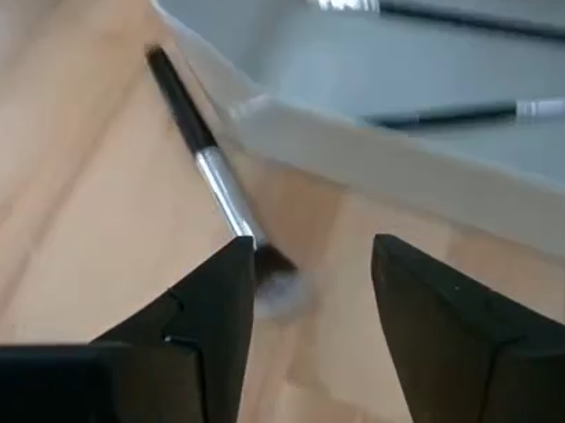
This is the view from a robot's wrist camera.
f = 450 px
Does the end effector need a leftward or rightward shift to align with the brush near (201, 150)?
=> Left.
